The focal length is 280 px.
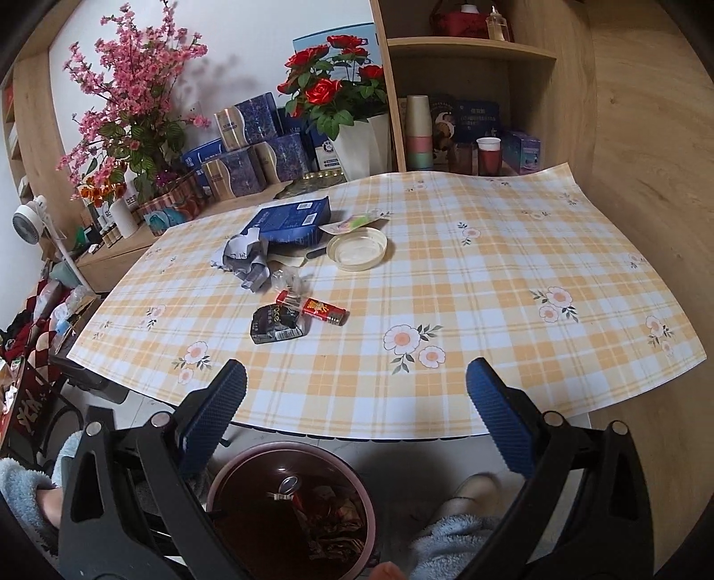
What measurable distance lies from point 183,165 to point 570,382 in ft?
4.373

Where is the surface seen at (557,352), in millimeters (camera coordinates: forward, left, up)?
(228, -211, -70)

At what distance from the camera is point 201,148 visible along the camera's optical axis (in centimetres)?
87.6

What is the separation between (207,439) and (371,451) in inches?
26.47

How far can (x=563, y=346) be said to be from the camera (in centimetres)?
23.1

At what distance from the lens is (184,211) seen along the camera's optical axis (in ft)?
2.604

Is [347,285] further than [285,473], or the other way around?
[285,473]

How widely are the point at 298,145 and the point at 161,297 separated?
62.7 cm

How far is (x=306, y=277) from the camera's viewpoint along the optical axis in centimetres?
39.8

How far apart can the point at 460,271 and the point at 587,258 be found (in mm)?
228

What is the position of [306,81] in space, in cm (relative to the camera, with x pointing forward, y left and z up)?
(46.6, 10.9, 44.1)

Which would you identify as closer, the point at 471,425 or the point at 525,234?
the point at 471,425

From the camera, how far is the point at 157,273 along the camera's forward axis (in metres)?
0.517

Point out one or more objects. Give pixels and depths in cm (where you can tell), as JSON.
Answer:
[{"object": "blue box", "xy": [290, 221], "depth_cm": 46.2}, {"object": "clear round lid", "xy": [357, 248]}, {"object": "checked tablecloth", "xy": [446, 290], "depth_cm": 32.8}, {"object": "black packet", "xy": [277, 325], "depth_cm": 31.0}, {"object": "bin", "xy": [232, 473], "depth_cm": 32.8}, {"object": "red wrapper", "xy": [319, 309], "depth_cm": 31.7}]

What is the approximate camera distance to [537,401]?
19.7 cm

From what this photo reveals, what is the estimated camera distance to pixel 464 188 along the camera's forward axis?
21.32 inches

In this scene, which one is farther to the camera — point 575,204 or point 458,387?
point 575,204

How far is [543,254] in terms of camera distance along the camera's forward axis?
346 millimetres
